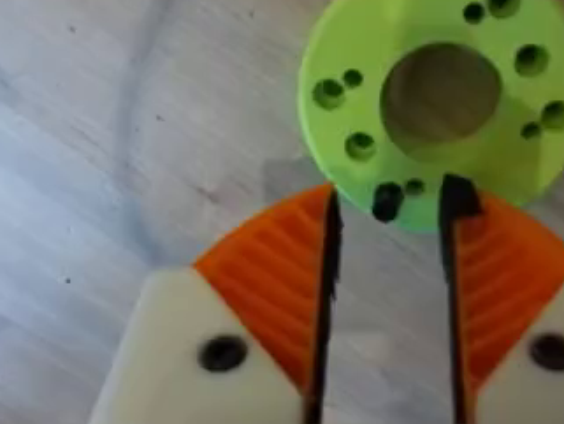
Hey, which is nearer the camera, the yellow-green disc at x=434, y=83 or the spot at pixel x=378, y=350?
Answer:
the yellow-green disc at x=434, y=83
Which is the far one, the spot at pixel x=7, y=213 or the small black screw at x=387, y=204?
Answer:
the spot at pixel x=7, y=213
What depth does the camera see the spot at pixel x=433, y=377 at?
Answer:
~10.1 in
Length of the straight line joining the small black screw at x=387, y=204 and the yellow-green disc at x=434, y=83?
Answer:
~1.7 in
What's the distance between the spot at pixel x=433, y=377 and the spot at pixel x=7, y=213?
Answer:
~7.0 in
